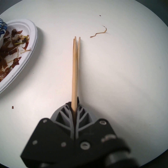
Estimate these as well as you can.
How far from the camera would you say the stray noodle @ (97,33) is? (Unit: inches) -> 7.6
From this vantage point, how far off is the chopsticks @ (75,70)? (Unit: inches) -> 5.1
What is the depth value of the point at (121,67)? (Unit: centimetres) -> 16.1
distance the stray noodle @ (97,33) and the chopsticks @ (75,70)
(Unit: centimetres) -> 12.9
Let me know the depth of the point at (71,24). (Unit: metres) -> 0.205
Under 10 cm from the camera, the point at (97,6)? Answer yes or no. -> No.
